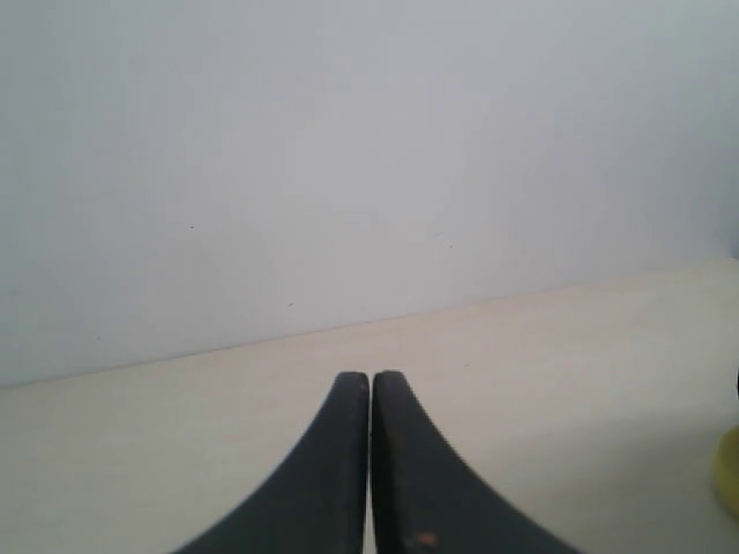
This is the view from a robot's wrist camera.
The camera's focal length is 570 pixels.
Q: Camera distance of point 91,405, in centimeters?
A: About 63.0 cm.
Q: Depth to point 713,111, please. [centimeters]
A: About 62.2 cm.
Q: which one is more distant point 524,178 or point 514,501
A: Point 524,178.
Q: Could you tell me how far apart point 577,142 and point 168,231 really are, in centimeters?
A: About 47.2 cm.
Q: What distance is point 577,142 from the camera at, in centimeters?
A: About 63.0 cm.
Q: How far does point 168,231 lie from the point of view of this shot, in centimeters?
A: About 65.8 cm.
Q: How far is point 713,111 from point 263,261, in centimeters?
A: About 52.5 cm.
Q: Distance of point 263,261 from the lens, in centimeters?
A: About 67.4 cm.
